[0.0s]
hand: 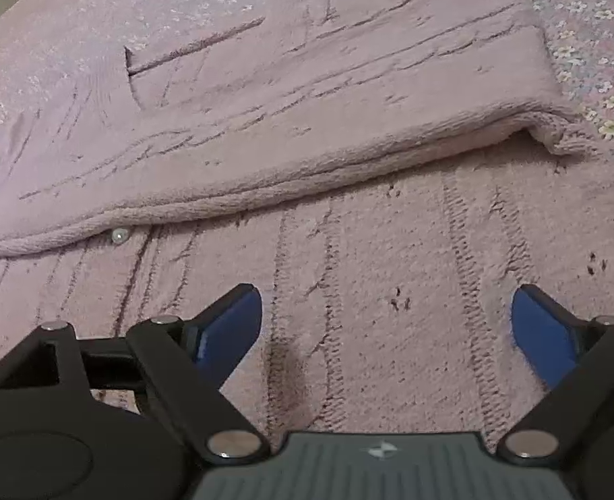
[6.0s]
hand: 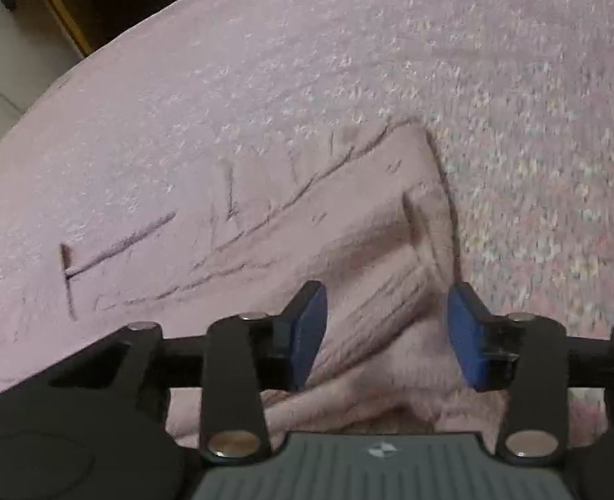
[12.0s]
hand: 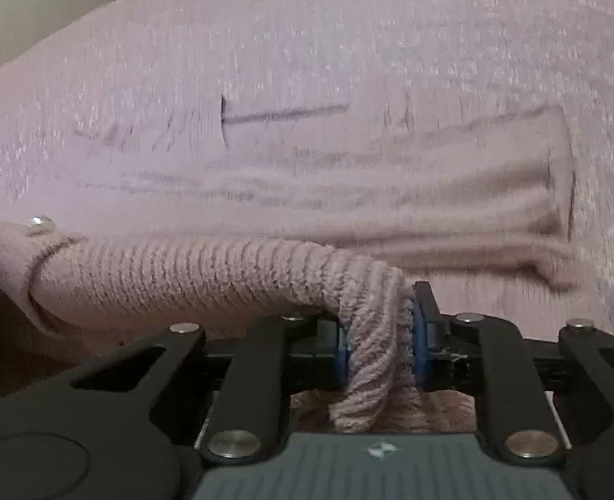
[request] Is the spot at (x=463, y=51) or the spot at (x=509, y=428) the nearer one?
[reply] The spot at (x=509, y=428).
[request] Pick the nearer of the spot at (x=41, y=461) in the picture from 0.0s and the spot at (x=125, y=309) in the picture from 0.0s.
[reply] The spot at (x=41, y=461) in the picture from 0.0s.
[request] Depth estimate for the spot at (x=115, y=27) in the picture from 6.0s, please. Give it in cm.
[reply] 313.3 cm.
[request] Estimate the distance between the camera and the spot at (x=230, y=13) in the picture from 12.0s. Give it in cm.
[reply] 77.8 cm.
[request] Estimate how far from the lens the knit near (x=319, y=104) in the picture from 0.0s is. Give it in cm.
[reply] 22.4 cm.
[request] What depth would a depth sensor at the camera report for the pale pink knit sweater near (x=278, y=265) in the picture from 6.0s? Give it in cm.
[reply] 25.8 cm.
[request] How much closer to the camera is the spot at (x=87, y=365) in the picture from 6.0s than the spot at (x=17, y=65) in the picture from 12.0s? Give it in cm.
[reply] 82.5 cm.
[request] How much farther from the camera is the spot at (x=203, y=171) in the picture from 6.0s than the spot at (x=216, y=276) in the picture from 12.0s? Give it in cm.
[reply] 27.1 cm.
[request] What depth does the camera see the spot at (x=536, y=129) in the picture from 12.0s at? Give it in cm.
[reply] 32.2 cm.
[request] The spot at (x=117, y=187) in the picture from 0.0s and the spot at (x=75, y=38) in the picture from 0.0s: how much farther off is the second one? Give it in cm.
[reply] 26.2 cm.
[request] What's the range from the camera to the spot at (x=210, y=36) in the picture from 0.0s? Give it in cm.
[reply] 34.1 cm.
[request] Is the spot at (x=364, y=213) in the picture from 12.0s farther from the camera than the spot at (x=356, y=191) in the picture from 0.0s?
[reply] Yes.
